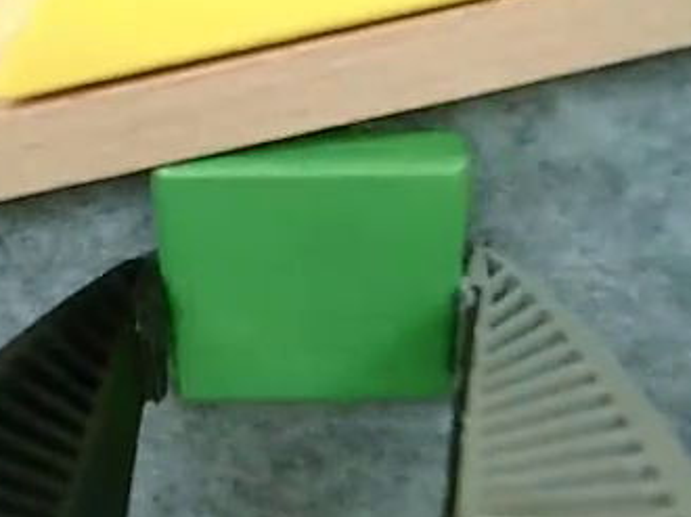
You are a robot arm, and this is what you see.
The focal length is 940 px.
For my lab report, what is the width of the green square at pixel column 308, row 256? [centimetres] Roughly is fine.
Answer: Roughly 4 cm.
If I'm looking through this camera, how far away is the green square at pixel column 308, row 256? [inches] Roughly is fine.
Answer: Depth: 4 in.
